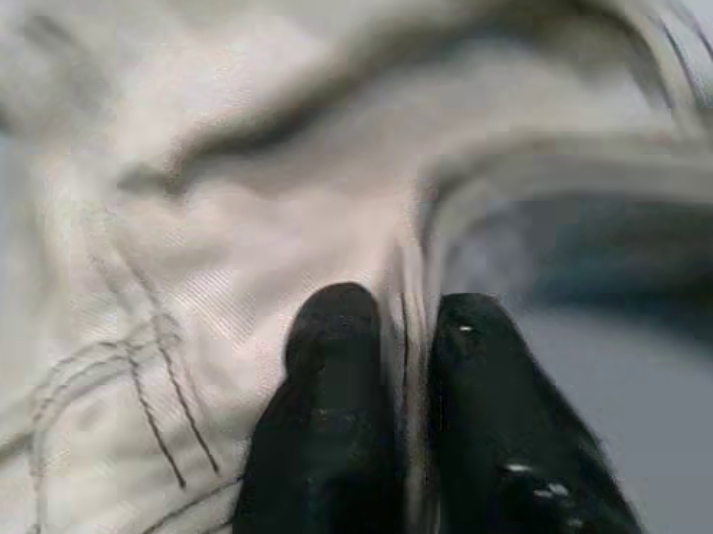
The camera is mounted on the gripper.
Prompt: Need depth of the spot at (638,119) from the camera. [centimeters] Just the number.
Response: 10

Prompt: Point to the cream trousers.
Response: (217,254)

